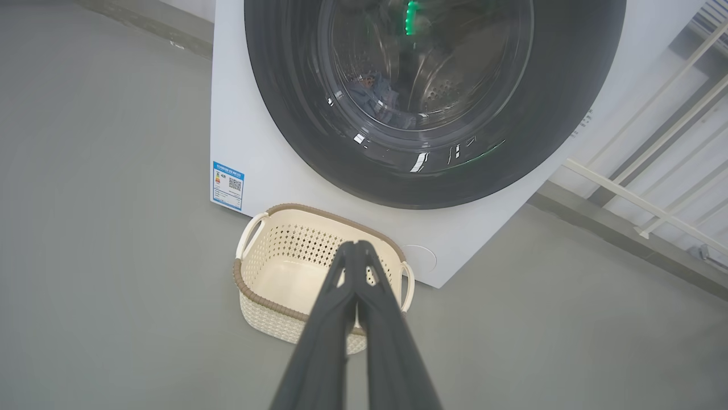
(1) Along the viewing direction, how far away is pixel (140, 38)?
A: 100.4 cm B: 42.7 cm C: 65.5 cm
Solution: A: 100.4 cm
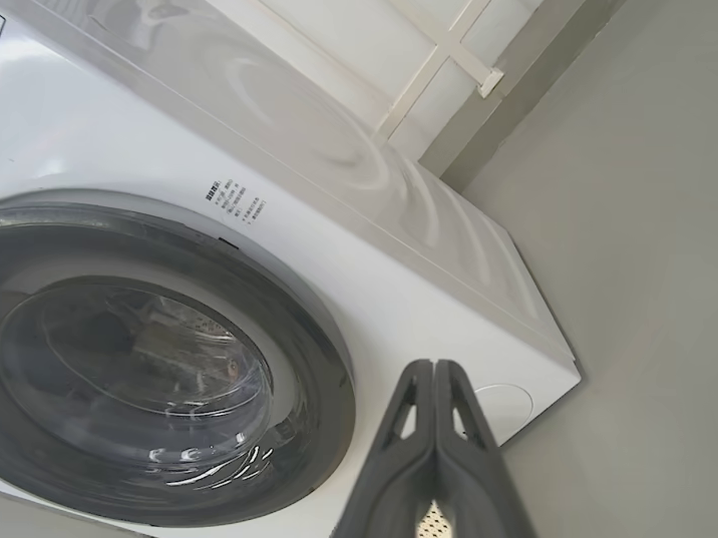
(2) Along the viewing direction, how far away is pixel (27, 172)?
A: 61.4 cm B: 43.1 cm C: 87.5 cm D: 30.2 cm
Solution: B: 43.1 cm
